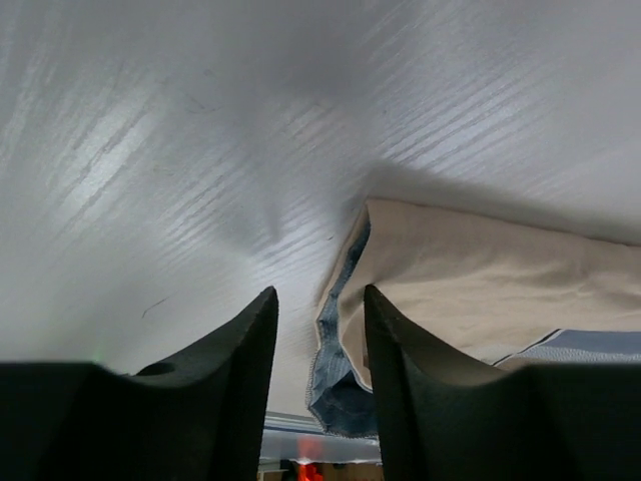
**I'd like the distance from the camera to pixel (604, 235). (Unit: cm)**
13.7

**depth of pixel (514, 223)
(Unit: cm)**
12.7

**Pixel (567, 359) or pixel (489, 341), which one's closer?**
pixel (489, 341)

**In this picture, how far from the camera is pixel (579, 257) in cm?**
12.7

